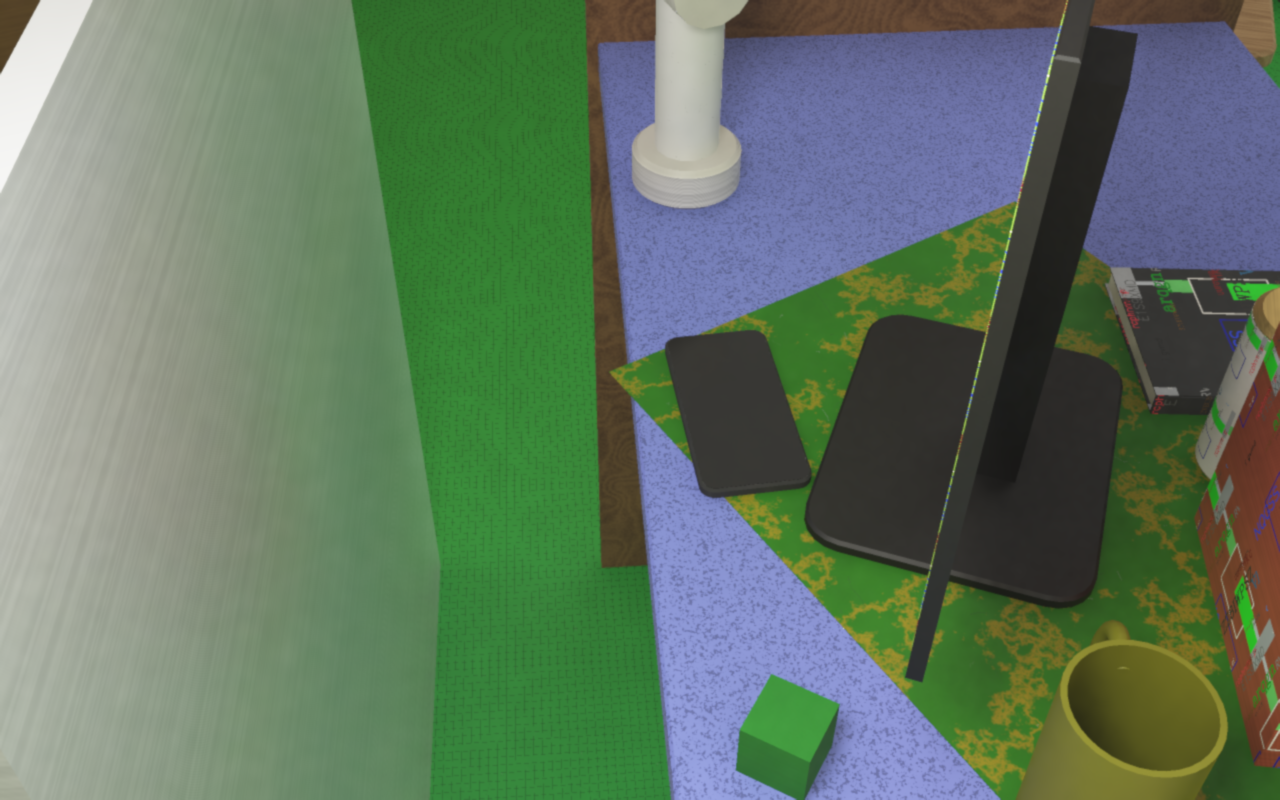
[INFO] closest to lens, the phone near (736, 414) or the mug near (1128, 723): the mug
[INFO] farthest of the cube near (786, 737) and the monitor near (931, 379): the monitor
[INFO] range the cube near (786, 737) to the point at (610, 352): 86.7 centimetres
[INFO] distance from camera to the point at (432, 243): 224.4 centimetres
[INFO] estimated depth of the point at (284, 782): 77.9 centimetres
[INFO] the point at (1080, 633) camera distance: 73.7 centimetres
